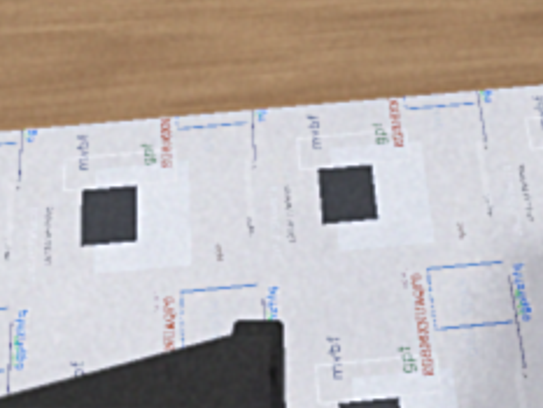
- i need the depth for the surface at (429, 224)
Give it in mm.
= 293
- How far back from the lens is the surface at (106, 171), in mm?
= 307
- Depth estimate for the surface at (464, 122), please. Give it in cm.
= 30.5
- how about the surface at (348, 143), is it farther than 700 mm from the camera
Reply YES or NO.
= NO
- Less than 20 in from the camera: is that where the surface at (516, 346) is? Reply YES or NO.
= YES
